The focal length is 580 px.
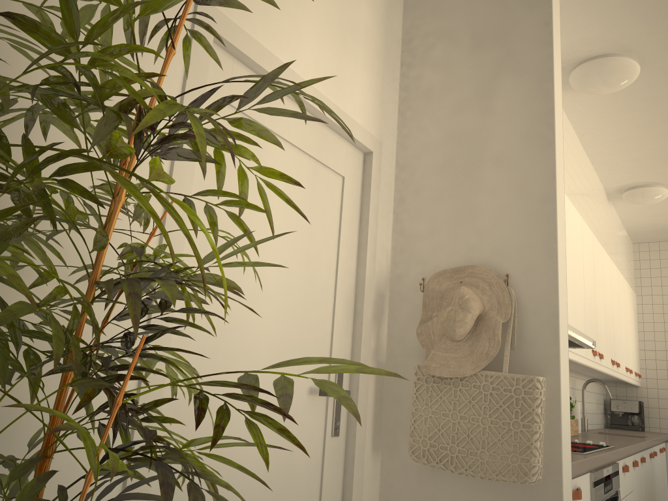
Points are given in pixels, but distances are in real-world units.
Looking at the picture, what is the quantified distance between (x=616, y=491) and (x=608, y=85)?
2.07 meters

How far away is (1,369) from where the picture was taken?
549 millimetres

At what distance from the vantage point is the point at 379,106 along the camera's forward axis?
2226mm

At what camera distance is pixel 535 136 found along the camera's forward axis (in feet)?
6.59

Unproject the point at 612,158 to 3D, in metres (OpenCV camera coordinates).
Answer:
(2.05, -0.64, 4.25)

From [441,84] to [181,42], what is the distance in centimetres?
120

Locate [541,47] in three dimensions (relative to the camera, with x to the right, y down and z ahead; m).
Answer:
(0.75, -0.71, 2.08)

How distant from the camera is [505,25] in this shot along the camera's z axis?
2179mm

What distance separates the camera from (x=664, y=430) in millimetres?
5765

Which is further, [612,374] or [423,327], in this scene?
[612,374]

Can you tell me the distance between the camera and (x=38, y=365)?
0.58 meters

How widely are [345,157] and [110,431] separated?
1.22 m

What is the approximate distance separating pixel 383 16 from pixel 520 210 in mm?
969

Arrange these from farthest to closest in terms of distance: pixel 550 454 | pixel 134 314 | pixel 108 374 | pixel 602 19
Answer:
pixel 602 19
pixel 550 454
pixel 108 374
pixel 134 314

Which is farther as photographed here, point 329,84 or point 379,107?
point 379,107

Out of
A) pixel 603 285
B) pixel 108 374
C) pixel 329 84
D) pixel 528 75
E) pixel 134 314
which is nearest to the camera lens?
pixel 134 314

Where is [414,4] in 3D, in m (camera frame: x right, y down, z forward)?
(0.34, -1.02, 2.44)

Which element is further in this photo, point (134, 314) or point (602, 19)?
point (602, 19)

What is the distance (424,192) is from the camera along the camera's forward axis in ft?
7.20

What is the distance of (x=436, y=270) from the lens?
209cm

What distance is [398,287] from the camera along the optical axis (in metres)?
2.16

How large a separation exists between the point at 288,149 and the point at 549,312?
0.97 metres

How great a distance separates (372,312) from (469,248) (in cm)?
41
